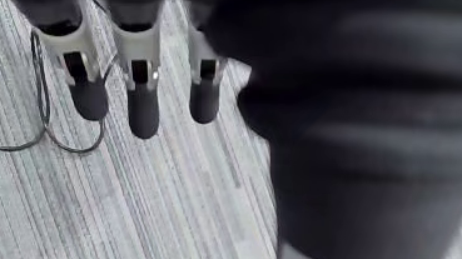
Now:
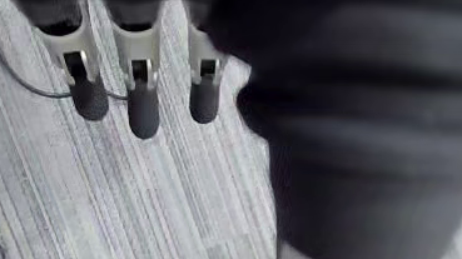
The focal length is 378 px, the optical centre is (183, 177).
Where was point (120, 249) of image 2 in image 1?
out of view
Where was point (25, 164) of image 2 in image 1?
out of view
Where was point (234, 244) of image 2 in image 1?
out of view
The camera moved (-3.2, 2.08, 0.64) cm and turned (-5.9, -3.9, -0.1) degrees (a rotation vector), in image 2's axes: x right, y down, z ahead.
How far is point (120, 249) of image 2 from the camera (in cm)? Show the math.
In image 1: out of view, so can't triangulate
Estimated depth ~ 60.5 cm
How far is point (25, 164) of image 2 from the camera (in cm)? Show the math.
In image 1: out of view, so can't triangulate
Estimated depth ~ 56.4 cm
